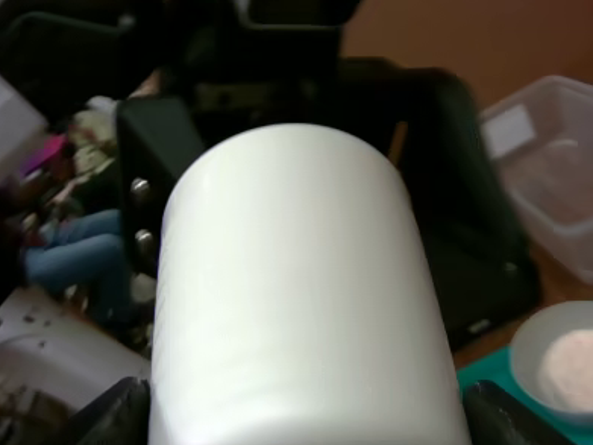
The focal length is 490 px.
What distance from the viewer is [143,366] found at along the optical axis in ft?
1.430

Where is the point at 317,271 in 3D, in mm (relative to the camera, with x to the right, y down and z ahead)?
(4, 10, 101)

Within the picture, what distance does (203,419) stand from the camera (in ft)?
0.274

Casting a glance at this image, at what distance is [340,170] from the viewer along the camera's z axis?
4.86 inches

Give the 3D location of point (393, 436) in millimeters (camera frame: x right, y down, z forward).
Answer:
(16, 35, 79)

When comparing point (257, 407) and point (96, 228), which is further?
point (96, 228)

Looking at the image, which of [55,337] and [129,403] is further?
[55,337]

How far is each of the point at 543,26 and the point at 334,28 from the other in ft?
2.854

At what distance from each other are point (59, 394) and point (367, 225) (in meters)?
0.392

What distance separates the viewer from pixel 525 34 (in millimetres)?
877

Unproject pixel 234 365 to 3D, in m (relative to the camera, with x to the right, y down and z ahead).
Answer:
(-0.011, 0.026, 0.088)

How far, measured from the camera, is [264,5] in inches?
6.36

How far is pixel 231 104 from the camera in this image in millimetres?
179

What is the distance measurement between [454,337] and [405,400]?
0.513 m

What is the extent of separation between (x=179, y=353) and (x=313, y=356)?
1.10 inches

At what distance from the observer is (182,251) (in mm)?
115

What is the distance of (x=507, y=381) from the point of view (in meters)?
0.501

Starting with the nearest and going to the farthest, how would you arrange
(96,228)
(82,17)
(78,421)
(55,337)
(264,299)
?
(78,421)
(264,299)
(82,17)
(55,337)
(96,228)

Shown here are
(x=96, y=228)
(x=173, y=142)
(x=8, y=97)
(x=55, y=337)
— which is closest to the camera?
(x=173, y=142)

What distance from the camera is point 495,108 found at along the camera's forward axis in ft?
2.425

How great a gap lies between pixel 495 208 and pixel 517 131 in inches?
26.20

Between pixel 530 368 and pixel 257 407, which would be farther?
pixel 530 368

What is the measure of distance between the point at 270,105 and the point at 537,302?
490 millimetres
